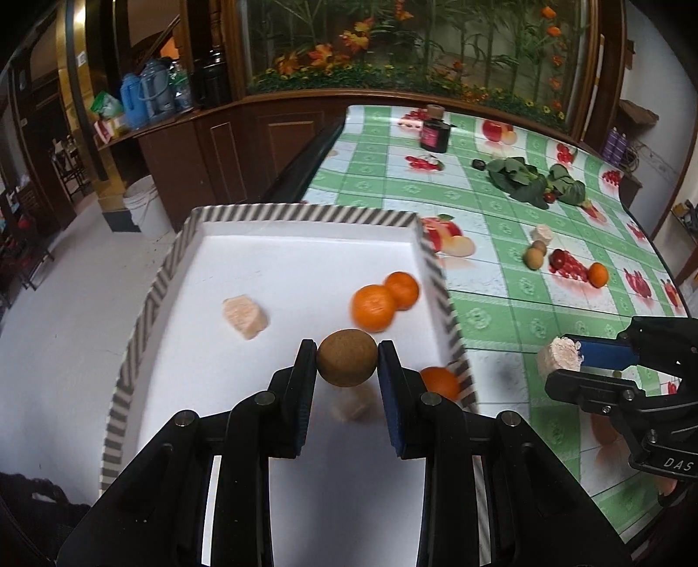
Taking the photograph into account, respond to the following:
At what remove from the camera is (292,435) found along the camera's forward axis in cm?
6.8

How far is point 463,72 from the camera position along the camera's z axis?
34.76 inches

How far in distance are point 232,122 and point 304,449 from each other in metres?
1.399

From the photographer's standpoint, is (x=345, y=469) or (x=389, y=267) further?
(x=389, y=267)

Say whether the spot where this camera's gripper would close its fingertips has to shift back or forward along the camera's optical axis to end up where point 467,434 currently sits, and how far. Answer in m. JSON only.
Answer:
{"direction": "back", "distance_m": 0.070}

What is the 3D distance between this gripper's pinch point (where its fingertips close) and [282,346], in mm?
73

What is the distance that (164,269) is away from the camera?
0.178 meters

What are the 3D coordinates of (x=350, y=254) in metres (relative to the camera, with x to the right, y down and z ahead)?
(0.004, -0.029, 0.251)

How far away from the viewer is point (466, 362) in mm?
150

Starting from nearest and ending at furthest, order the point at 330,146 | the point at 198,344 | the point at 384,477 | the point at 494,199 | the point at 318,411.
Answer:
the point at 384,477, the point at 318,411, the point at 198,344, the point at 494,199, the point at 330,146

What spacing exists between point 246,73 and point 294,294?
4.378ft

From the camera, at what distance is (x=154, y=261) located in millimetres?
1313

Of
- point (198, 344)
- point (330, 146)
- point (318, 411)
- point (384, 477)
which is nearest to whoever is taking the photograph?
point (384, 477)

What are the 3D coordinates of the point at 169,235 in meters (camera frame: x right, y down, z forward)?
(-1.150, -0.327, 1.463)

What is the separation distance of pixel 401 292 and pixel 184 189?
149.3 centimetres

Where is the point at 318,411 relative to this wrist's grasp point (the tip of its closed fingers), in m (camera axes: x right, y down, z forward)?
(-0.017, 0.046, 0.028)

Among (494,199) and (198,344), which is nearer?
(198,344)

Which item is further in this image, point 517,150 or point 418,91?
point 418,91

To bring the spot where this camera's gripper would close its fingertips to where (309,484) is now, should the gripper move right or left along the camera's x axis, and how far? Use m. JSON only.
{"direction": "left", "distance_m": 0.022}

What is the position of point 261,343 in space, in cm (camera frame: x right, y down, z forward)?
(-6.2, 4.2, 18.7)

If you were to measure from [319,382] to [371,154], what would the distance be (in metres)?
0.393

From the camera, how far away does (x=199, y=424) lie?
0.063 m

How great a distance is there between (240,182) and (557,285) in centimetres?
149.2

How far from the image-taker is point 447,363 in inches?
6.84

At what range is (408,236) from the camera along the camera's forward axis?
261mm

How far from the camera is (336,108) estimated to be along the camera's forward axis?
3.397ft

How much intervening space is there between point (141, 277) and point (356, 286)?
1.571m
